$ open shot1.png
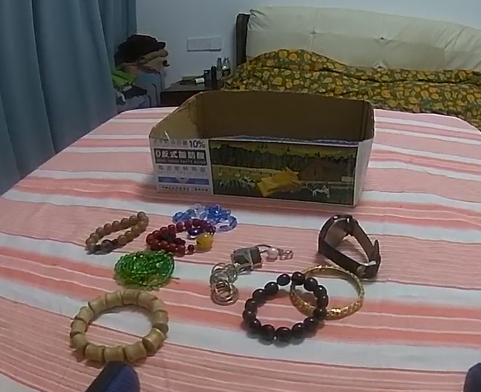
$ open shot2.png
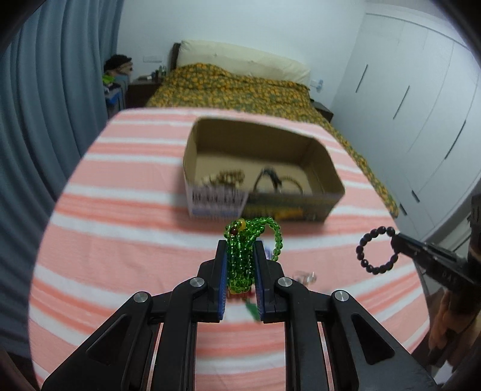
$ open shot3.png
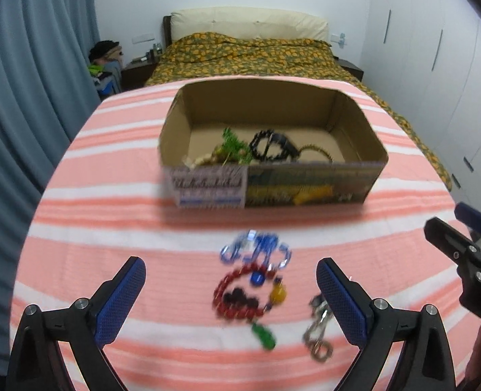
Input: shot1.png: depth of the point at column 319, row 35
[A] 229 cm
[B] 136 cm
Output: [A]
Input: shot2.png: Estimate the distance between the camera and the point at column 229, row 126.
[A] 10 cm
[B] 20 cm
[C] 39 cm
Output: [C]
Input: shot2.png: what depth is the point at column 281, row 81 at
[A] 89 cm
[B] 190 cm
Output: [B]
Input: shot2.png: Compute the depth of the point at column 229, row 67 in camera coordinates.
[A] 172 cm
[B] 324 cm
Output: [A]
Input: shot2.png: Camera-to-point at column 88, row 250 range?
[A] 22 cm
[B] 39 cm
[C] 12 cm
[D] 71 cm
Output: [A]
